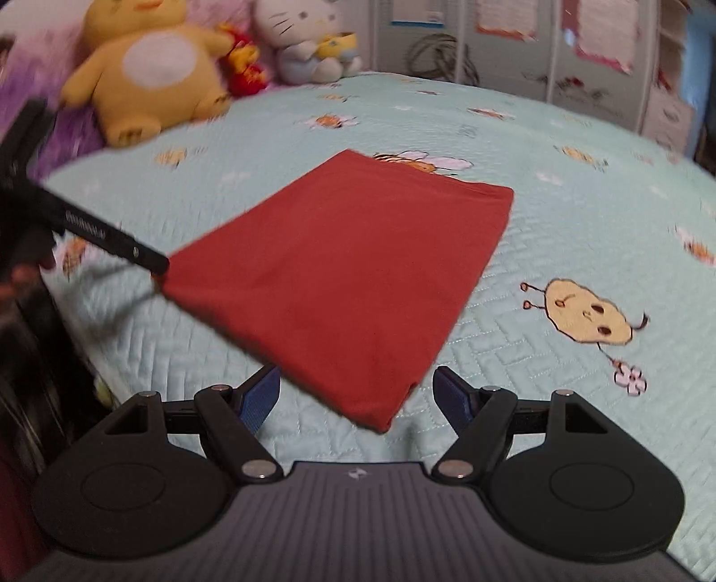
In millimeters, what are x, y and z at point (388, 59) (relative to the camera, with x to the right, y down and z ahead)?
(227, -1839, 2173)

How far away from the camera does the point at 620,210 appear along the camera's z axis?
413mm

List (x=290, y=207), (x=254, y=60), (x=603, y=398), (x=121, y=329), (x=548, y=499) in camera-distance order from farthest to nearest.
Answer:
1. (x=254, y=60)
2. (x=290, y=207)
3. (x=121, y=329)
4. (x=603, y=398)
5. (x=548, y=499)

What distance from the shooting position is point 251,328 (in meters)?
0.23

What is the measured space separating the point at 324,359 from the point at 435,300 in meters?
0.09

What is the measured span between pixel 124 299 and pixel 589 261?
48.4cm

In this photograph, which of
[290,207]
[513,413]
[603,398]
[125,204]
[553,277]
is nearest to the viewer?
[513,413]

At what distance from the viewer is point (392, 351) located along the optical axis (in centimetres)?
21.8

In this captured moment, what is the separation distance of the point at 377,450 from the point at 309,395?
0.06 metres

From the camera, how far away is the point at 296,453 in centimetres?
17.2

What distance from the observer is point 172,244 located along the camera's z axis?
337mm

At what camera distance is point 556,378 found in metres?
0.20

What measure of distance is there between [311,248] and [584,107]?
7.903 feet

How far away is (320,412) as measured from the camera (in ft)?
0.64

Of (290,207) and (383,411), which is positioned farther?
(290,207)

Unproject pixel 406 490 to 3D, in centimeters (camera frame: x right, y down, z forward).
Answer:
(0.8, 3.5, 5.2)

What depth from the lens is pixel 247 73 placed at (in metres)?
1.06

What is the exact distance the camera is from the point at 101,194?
1.541ft

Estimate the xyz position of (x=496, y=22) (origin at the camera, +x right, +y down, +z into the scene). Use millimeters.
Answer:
(946, -1866, 1596)

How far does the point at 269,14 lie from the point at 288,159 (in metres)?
1.09

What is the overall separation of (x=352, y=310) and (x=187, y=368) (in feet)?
0.42

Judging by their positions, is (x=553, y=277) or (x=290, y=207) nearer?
(x=553, y=277)

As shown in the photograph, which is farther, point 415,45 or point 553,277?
point 415,45
